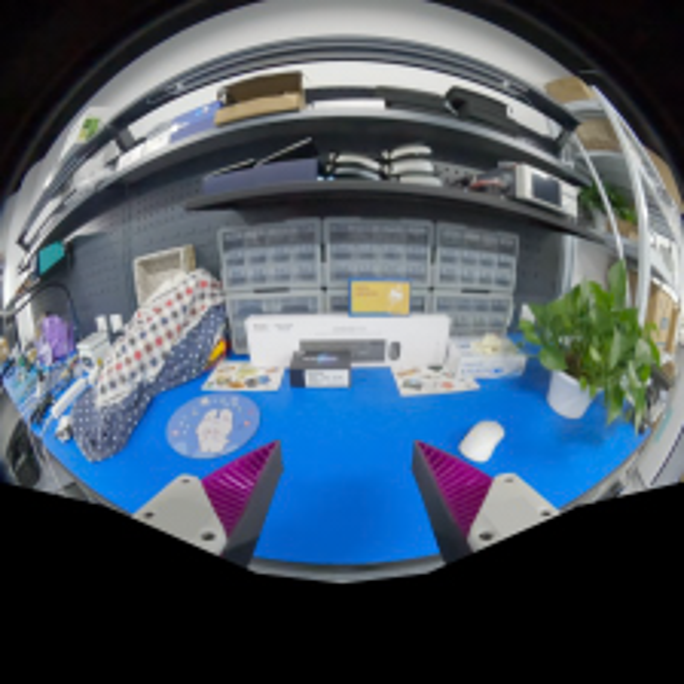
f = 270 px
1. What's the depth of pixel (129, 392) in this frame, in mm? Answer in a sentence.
The z-distance from the camera to pixel (129, 392) is 492 mm.
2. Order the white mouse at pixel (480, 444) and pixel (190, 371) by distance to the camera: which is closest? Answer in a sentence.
In the depth comparison of the white mouse at pixel (480, 444) and pixel (190, 371), the closer one is the white mouse at pixel (480, 444).
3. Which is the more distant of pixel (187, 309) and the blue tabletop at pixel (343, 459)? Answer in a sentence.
As for pixel (187, 309) and the blue tabletop at pixel (343, 459), the farther away is pixel (187, 309).
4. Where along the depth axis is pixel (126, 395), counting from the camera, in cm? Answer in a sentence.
Pixel (126, 395) sits 48.2 cm from the camera.
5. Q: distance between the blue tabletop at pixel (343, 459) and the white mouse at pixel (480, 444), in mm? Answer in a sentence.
The distance from the blue tabletop at pixel (343, 459) to the white mouse at pixel (480, 444) is 241 mm.
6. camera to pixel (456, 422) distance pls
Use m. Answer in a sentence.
In this image, the depth of pixel (456, 422) is roughly 0.488 m.
